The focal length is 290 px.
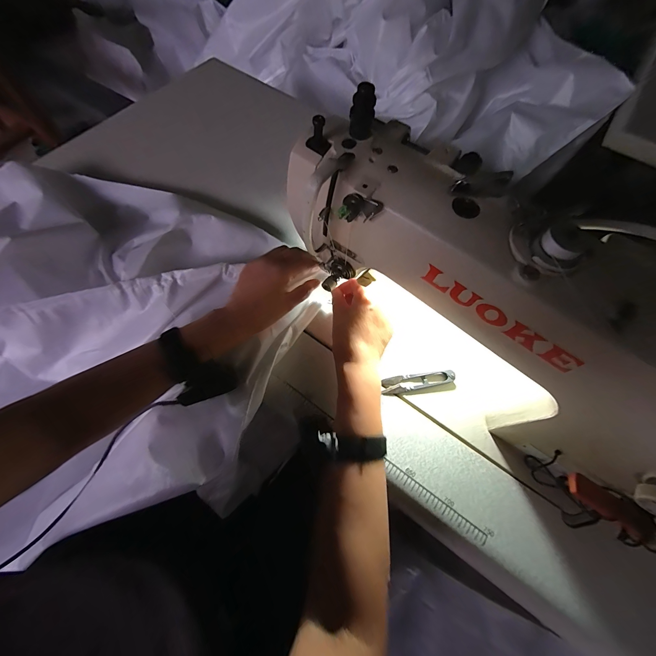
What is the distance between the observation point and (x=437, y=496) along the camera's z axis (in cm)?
33.6

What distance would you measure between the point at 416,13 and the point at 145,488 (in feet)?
3.83

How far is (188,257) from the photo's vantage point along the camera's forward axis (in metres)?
0.45

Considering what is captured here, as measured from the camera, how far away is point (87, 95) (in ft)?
4.68

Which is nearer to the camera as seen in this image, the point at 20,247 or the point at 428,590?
the point at 20,247

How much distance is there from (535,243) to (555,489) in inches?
11.67

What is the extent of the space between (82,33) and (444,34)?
5.007ft

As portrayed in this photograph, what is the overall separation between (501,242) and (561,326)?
7.0cm

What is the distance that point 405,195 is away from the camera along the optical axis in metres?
0.22

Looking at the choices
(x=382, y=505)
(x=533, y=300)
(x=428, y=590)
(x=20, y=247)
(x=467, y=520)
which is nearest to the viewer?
(x=533, y=300)

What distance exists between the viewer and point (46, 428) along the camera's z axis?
26.6cm

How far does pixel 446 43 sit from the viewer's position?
69.7 cm

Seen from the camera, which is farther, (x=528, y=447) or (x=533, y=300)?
(x=528, y=447)

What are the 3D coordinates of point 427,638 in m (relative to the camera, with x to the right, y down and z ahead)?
(0.153, 0.479, 0.444)

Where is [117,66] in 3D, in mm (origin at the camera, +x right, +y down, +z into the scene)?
(-967, -1201, 1328)

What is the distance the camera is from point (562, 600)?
30.4 cm

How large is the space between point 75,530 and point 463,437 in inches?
20.11

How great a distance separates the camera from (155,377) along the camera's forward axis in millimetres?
316

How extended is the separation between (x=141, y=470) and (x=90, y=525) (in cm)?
10.4

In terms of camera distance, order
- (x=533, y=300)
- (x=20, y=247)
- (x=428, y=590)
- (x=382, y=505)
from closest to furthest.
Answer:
1. (x=533, y=300)
2. (x=382, y=505)
3. (x=20, y=247)
4. (x=428, y=590)

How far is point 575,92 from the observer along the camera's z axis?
2.497 feet

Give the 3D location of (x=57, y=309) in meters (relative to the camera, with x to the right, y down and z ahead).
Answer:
(-0.367, -0.025, 0.393)

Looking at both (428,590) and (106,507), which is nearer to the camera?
(106,507)
